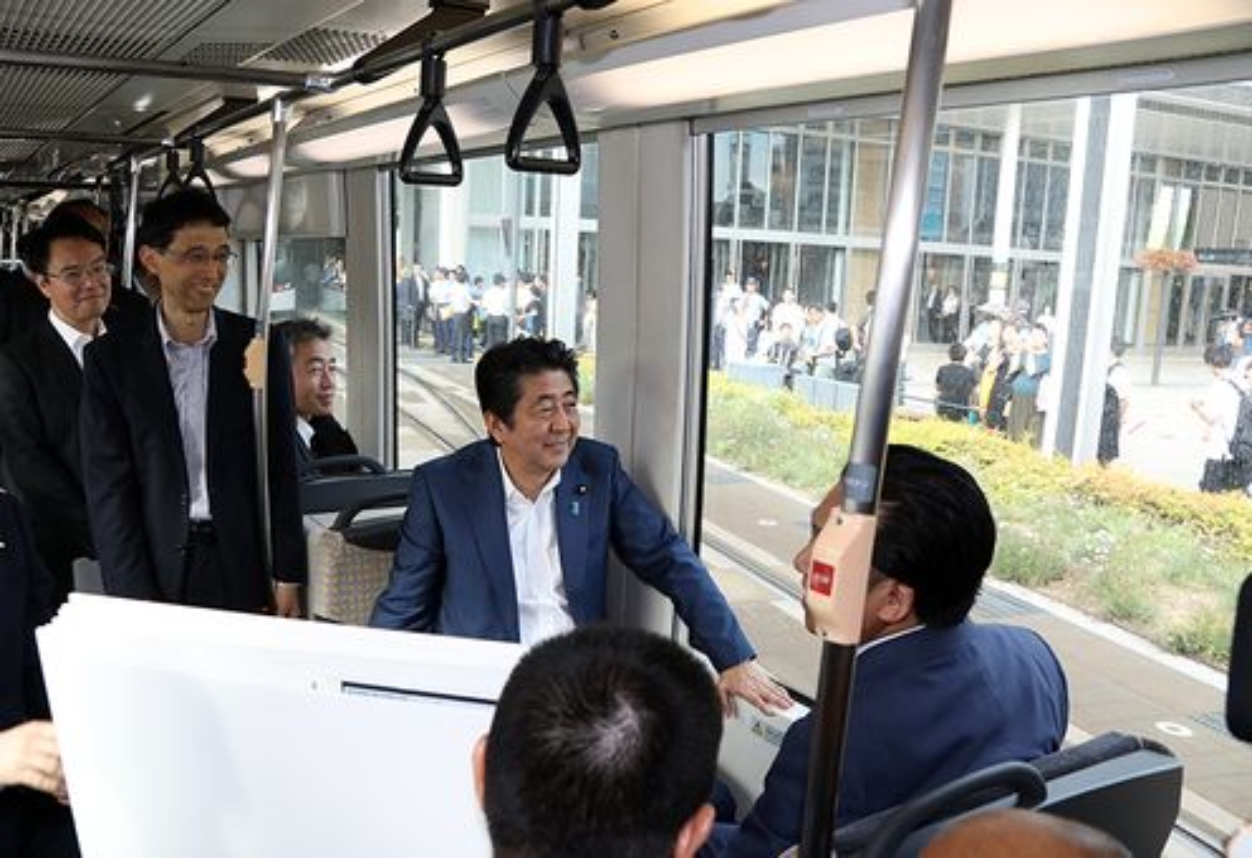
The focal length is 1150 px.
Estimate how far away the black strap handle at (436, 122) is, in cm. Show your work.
Opposite edges: (431, 51), (431, 187)
Physical size ≈ 23.4 cm
Size in the image = 187 - 51 = 136 px
Distance from the camera = focal length · physical size / size in the image = 1150 · 23.4 / 136 = 197.9 cm
